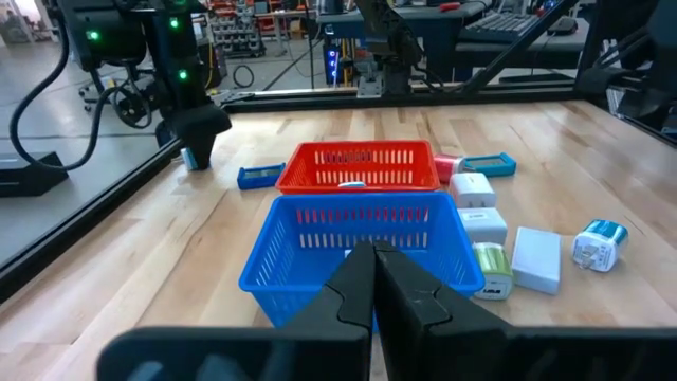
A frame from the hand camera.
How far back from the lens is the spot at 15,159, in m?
Roughly 2.410 meters.

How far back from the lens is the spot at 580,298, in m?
Roughly 0.258 meters.

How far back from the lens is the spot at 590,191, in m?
Roughly 0.385 meters.

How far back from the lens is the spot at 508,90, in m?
Roughly 0.676 meters.

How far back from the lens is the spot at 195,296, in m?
Roughly 0.288 meters.

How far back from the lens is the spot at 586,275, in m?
Roughly 0.277 meters.

